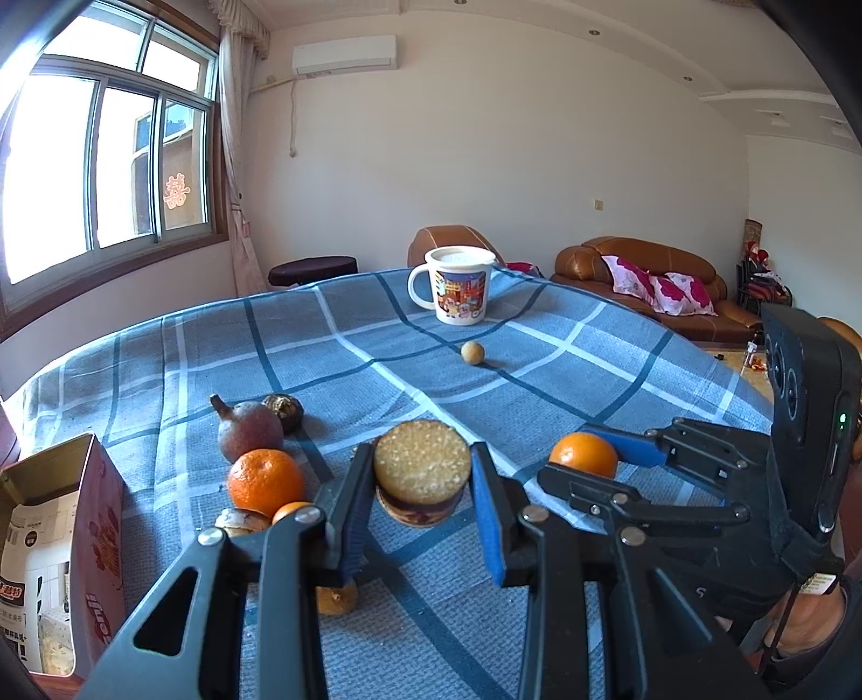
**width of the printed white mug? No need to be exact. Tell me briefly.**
Maybe 12 cm.

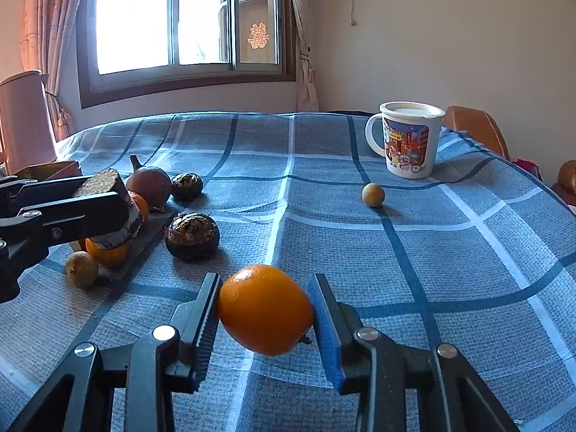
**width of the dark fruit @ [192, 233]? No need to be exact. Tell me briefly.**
Maybe 4 cm.

